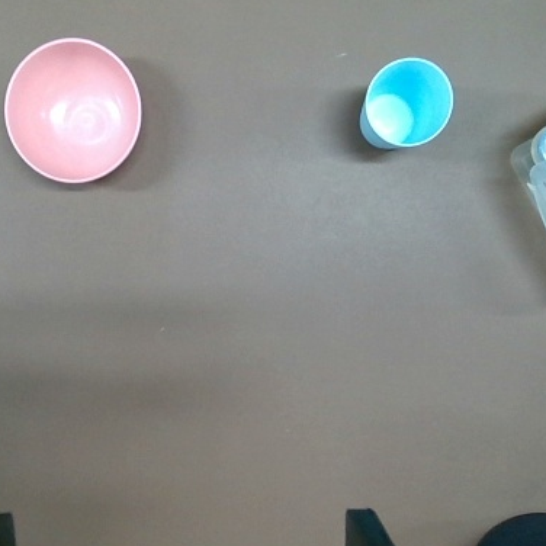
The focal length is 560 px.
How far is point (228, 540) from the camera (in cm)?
64.3
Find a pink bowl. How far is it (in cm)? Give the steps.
Pixel: (73, 108)
Opposite edges: (72, 38), (72, 182)
Size in the image = 182 − 38 = 144 px
Real size ≈ 13.6 cm
Depth = focal length × real size ÷ size in the image = 560 × 13.6 ÷ 144 = 52.9 cm
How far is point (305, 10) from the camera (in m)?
0.554
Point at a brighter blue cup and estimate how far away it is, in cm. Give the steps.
Pixel: (408, 99)
Opposite edges: (406, 58), (406, 147)
Size in the image = 147 − 58 = 89 px
Real size ≈ 8.4 cm
Depth = focal length × real size ÷ size in the image = 560 × 8.4 ÷ 89 = 52.9 cm
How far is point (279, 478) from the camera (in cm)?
62.8
